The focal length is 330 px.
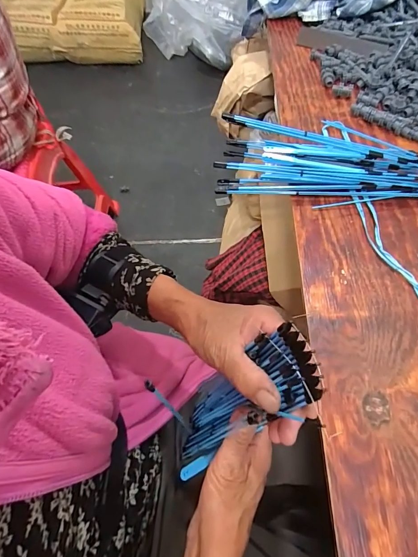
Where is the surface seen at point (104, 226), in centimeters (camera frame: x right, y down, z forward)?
(-12.0, -6.6, 39.7)

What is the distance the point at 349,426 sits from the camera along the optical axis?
331 mm

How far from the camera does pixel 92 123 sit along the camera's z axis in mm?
1997

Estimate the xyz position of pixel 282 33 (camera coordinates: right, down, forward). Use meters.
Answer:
(0.178, -0.601, 0.700)

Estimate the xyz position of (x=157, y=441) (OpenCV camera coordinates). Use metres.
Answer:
(-0.060, 0.197, 0.461)

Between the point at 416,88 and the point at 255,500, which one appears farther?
the point at 416,88

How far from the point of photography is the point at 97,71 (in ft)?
7.541

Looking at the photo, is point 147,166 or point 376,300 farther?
point 147,166

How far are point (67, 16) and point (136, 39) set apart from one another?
490 millimetres

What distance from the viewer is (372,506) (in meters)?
0.306

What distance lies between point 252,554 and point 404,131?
67.5 cm

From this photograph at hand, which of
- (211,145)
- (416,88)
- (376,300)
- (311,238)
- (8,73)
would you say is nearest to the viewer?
(376,300)

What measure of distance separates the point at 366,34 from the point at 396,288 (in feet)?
2.028

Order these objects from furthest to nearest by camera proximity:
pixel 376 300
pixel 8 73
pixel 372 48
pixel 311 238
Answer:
1. pixel 8 73
2. pixel 372 48
3. pixel 311 238
4. pixel 376 300

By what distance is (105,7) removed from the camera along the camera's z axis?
213.3 centimetres

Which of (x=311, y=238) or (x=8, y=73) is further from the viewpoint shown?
(x=8, y=73)

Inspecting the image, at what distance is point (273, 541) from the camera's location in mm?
522

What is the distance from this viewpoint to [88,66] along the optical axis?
7.558 feet

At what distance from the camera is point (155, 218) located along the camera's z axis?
154.1cm

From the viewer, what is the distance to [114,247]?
394 millimetres

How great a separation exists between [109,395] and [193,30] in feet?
7.990

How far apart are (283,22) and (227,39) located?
1.538m

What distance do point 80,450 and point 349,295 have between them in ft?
0.992
